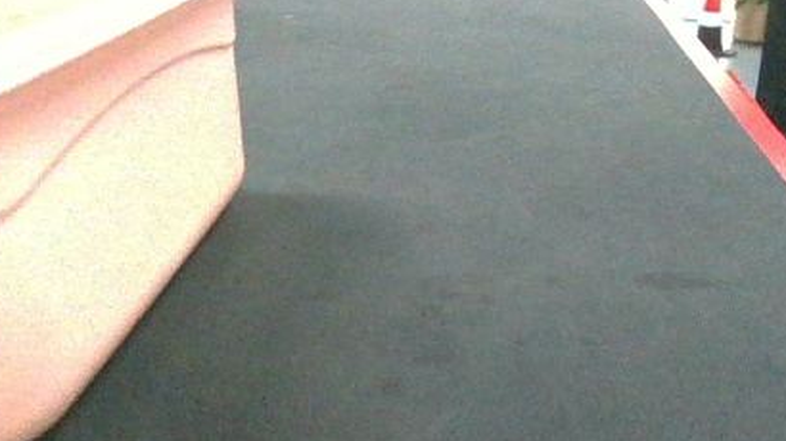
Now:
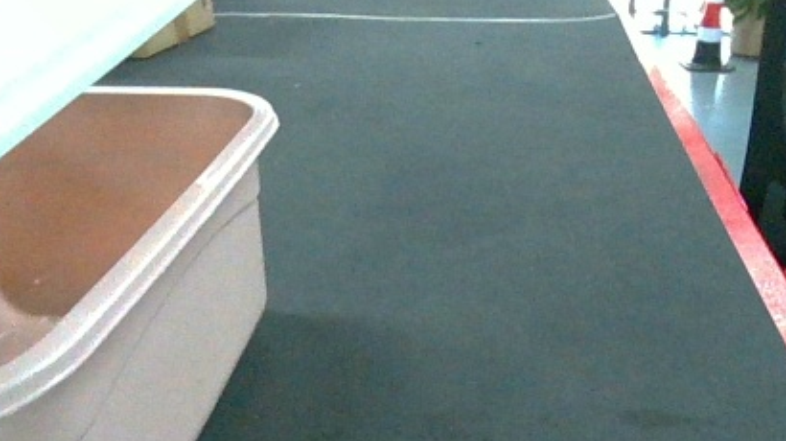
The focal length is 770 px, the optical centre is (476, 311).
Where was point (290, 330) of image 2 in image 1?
[270, 207]
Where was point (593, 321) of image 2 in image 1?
[603, 202]
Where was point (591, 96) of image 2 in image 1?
[595, 26]
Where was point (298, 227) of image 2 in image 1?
[284, 126]
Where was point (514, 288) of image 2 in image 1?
[517, 176]
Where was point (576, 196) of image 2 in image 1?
[581, 104]
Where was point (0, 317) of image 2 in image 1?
out of view
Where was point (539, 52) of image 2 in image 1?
out of view
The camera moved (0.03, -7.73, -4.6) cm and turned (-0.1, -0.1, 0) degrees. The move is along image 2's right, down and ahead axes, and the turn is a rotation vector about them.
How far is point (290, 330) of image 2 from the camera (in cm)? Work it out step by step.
In image 1: (270, 207)
Lens distortion: small
Corrected for the turn = (270, 207) rotated by (0.1, 0.1, 0) degrees = (271, 206)
Disparity in y = 206 - 330 = -124 px
Pixels from centre = 206 - 311 = -105 px
Depth = (focal length × move down - pixels from centre × move ahead) / disparity = (770 × (-7.73) - (-105) × (-4.6)) / (-124) = (-5952.1 - 483) / (-124) = -6435.1 / (-124) = 51.9 cm
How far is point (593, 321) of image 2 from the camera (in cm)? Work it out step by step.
In image 1: (603, 202)
Lens distortion: small
Corrected for the turn = (603, 202) rotated by (0.1, 0.1, 0) degrees = (604, 201)
Disparity in y = 201 - 321 = -120 px
Pixels from centre = 201 - 311 = -110 px
Depth = (focal length × move down - pixels from centre × move ahead) / disparity = (770 × (-7.73) - (-110) × (-4.6)) / (-120) = (-5952.1 - 506) / (-120) = -6458.1 / (-120) = 53.8 cm
